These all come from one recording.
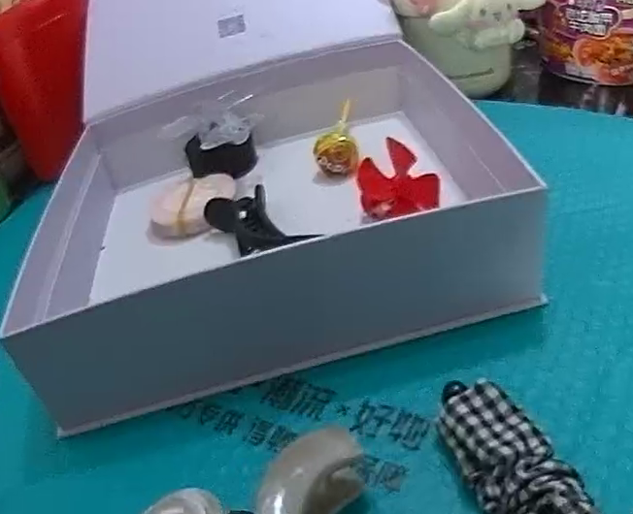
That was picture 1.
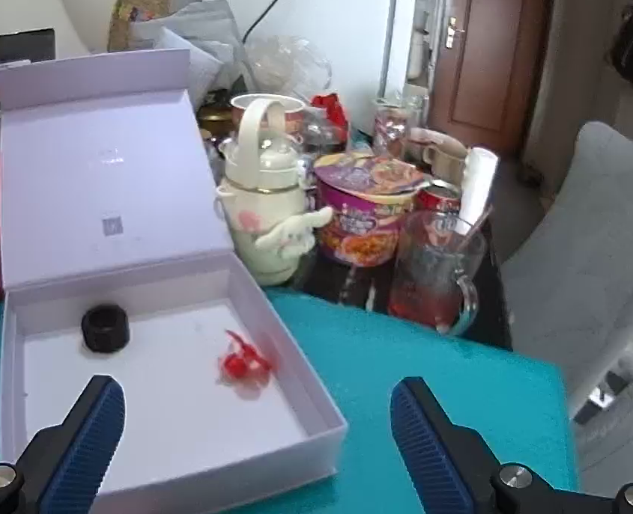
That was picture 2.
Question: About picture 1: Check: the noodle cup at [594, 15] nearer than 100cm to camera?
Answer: Yes.

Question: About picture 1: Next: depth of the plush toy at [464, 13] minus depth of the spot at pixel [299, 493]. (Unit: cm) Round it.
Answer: 21cm.

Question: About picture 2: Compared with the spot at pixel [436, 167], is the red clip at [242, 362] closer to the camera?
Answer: Yes.

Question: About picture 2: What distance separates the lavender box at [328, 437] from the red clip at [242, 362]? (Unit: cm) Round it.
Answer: 12cm.

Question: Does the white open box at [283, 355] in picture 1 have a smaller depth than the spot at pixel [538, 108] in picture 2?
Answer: Yes.

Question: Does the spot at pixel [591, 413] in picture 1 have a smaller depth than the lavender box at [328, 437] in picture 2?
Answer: Yes.

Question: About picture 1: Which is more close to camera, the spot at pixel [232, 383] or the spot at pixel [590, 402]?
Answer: The spot at pixel [590, 402].

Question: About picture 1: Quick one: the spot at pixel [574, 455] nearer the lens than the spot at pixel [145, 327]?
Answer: Yes.

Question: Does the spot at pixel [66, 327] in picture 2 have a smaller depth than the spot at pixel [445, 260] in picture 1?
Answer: No.

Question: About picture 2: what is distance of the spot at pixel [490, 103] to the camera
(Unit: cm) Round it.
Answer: 356cm.

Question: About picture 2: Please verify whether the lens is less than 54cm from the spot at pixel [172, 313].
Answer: Yes.

